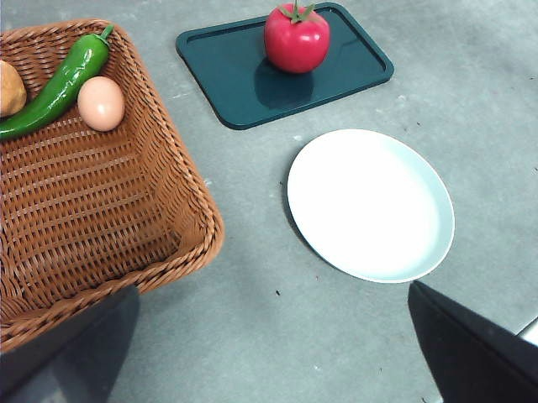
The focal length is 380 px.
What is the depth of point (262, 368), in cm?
32.8
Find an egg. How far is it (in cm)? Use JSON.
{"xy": [101, 102], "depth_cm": 37.0}
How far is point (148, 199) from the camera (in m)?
0.376
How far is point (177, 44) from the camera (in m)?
0.484
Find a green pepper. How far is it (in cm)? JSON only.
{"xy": [58, 83], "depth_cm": 37.6}
